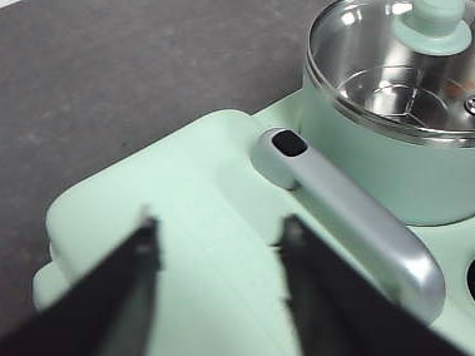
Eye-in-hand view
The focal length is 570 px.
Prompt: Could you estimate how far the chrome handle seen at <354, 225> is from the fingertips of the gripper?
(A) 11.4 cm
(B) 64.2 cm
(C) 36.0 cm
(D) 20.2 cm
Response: (D)

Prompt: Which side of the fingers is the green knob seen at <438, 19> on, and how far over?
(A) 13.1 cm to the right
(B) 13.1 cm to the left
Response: (A)

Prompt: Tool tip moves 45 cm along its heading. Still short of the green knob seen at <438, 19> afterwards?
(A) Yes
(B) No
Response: (B)

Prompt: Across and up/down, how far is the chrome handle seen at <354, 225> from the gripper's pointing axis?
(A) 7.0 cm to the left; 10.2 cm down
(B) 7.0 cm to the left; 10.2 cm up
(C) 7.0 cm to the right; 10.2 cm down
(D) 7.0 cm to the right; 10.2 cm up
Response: (C)

